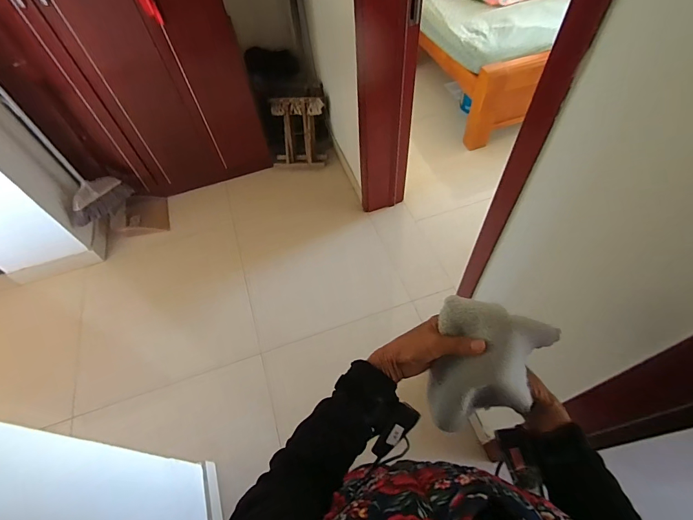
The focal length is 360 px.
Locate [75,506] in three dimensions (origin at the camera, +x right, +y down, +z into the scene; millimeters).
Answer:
(-538, 489, 716)

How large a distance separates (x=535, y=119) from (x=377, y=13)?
2.840 feet

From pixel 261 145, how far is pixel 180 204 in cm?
56.6

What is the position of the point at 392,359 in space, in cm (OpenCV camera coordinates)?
(5.7, 12.4, 44.8)

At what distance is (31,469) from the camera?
64.1 centimetres

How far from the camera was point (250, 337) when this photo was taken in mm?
1589

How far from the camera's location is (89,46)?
1.45m

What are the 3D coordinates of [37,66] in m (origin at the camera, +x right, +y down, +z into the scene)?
(-1.241, -0.774, 1.445)

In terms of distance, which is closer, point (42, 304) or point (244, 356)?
point (244, 356)

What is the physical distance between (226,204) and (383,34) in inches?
47.91

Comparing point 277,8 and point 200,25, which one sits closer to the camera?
point 200,25

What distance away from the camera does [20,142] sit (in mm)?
1501

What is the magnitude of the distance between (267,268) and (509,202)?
1338mm

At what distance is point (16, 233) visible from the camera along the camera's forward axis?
1666mm

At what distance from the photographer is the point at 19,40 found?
134.9cm

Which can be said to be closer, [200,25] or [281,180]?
[200,25]

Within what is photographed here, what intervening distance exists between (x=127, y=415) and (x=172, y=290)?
1.970 ft

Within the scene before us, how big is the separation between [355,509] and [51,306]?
2.06 m

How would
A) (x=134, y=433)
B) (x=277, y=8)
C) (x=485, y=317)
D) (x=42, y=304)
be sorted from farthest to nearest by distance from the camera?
(x=277, y=8)
(x=42, y=304)
(x=134, y=433)
(x=485, y=317)

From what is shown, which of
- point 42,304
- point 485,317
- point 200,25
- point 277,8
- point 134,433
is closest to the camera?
point 485,317

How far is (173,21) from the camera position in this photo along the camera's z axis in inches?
58.63

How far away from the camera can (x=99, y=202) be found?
5.919 feet

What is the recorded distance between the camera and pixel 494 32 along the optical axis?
200.8 cm
